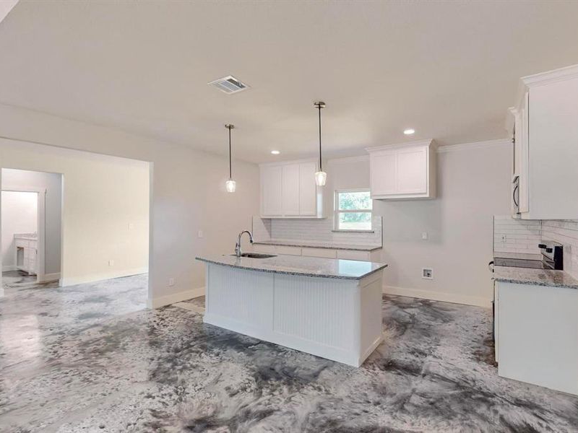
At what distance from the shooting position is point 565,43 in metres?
2.12

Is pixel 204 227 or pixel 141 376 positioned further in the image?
pixel 204 227

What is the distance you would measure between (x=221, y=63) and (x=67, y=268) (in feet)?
18.9

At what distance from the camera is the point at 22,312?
430 cm

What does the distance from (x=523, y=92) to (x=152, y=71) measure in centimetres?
306

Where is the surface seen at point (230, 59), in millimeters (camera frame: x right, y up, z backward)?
(-425, 1128, -2251)

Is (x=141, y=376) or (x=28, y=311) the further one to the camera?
(x=28, y=311)

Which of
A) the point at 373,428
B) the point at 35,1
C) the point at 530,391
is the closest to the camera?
the point at 35,1

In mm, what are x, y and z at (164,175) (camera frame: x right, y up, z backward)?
(-1889, 629, -4707)

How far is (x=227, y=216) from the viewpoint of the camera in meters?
5.87

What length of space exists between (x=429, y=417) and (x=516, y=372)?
991mm

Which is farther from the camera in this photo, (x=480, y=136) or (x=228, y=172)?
(x=228, y=172)

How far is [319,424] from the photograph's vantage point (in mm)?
2042

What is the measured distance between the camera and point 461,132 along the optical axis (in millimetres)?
4198

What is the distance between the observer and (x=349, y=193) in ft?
19.7

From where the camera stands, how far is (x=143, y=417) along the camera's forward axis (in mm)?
2068

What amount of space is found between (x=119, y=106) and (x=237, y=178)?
3.04 metres

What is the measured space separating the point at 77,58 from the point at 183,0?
3.65 feet

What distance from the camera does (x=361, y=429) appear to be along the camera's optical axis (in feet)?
6.59

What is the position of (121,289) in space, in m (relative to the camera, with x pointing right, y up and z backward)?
(-3.14, -1.35, -5.78)

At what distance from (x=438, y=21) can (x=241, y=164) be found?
4.74 metres

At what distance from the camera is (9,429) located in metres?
1.93

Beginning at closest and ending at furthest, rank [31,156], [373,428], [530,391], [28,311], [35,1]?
[35,1], [373,428], [530,391], [28,311], [31,156]
